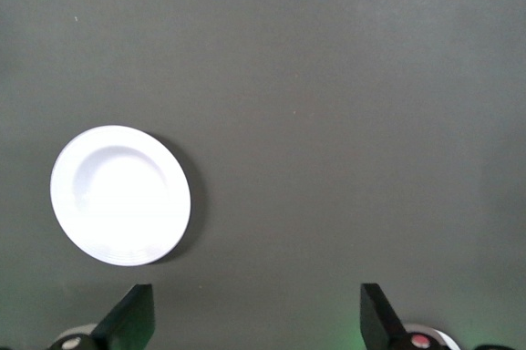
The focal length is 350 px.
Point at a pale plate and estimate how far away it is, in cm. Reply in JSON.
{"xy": [120, 195], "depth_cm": 56.3}
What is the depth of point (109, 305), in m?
0.613
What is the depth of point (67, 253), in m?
0.600
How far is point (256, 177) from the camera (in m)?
0.549
